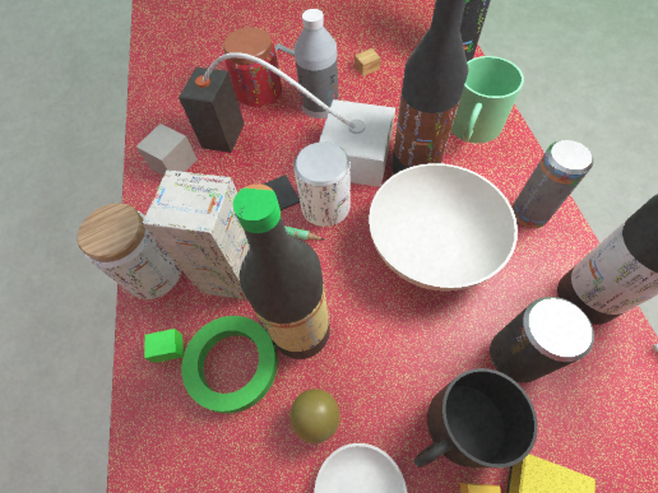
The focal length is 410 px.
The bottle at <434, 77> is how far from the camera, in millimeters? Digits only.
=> 470
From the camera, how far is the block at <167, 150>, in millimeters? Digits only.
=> 626
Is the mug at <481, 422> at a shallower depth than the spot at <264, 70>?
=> Yes.
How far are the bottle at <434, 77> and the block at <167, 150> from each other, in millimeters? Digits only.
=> 405
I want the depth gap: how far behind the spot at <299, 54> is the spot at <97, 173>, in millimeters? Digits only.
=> 936
